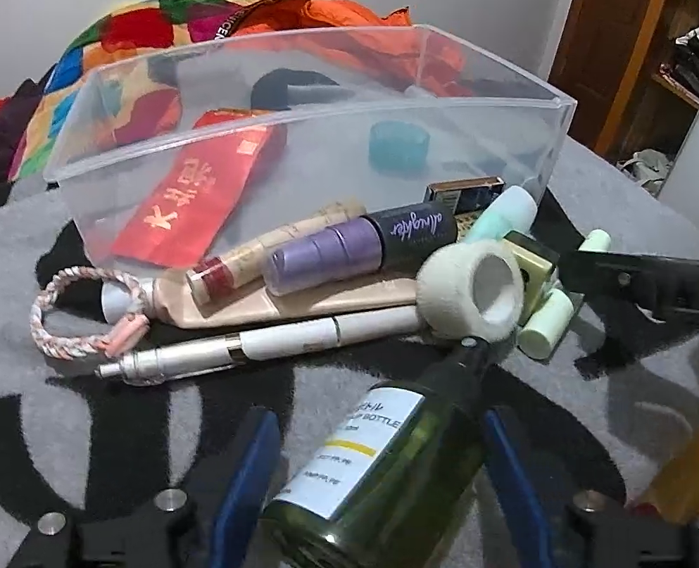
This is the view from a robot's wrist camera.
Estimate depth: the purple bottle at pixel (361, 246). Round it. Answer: 0.17 meters
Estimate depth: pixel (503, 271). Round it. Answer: 0.15 meters
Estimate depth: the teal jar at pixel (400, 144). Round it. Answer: 0.19 meters
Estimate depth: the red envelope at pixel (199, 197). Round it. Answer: 0.17 meters
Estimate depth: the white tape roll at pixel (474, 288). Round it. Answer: 0.15 meters
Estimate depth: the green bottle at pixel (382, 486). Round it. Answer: 0.09 meters
